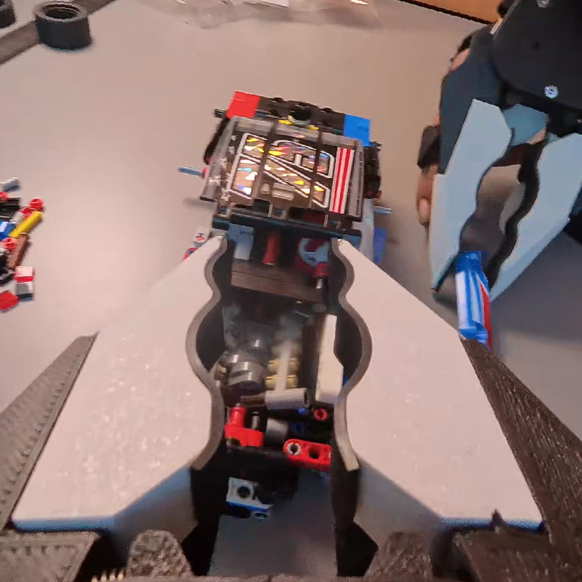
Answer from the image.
**Question:** How far does the camera sit from point (220, 504)?
**Answer:** 180 millimetres

**Question:** Camera-to-point (348, 558) range?
**Answer:** 184 millimetres

**Question:** Work out how far point (166, 386) is from the camera's viewpoint.
**Answer:** 83 millimetres

**Question:** How far does the camera sit from point (467, 162)?
**Answer:** 256 millimetres

